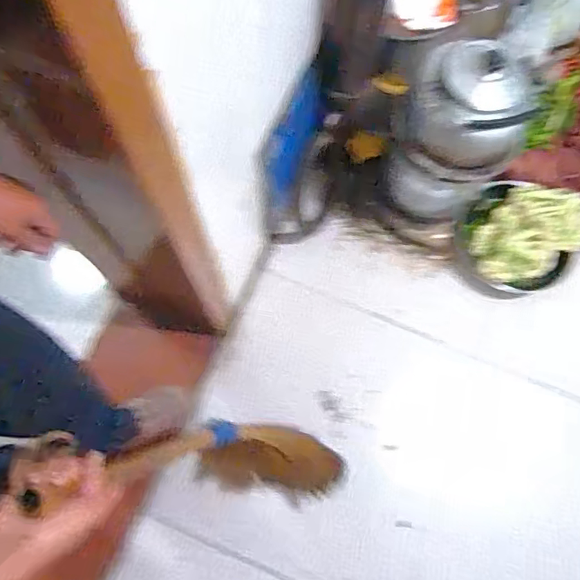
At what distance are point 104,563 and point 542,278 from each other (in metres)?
1.194

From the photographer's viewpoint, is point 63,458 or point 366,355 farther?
point 366,355

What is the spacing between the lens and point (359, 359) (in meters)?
1.352

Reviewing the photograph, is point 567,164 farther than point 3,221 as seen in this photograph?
Yes

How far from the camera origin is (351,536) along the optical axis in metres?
1.202

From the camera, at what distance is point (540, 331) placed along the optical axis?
1.341m

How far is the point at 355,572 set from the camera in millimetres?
1184

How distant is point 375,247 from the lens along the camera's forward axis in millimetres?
1429

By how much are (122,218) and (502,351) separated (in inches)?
38.15

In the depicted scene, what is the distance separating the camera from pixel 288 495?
1235mm

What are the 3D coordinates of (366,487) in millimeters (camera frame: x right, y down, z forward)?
(182, 449, 1230)

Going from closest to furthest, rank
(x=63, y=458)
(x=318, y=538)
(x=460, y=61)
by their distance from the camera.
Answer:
(x=63, y=458) → (x=460, y=61) → (x=318, y=538)

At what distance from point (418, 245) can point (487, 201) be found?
9.18 inches

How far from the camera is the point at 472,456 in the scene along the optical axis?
1258 millimetres

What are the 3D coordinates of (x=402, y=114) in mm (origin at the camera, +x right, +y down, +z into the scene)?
(233, -363, 1017)

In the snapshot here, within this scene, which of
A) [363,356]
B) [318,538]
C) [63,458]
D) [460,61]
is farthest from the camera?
[363,356]

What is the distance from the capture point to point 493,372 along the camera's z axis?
1.293 metres

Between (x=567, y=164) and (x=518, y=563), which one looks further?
(x=567, y=164)

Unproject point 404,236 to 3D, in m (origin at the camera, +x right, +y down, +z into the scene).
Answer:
(0.323, -0.152, 1.408)

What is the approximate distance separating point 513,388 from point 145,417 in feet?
2.921

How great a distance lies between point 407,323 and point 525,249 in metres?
0.357

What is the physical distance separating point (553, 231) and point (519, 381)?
0.391m

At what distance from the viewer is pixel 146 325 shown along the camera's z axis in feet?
4.472
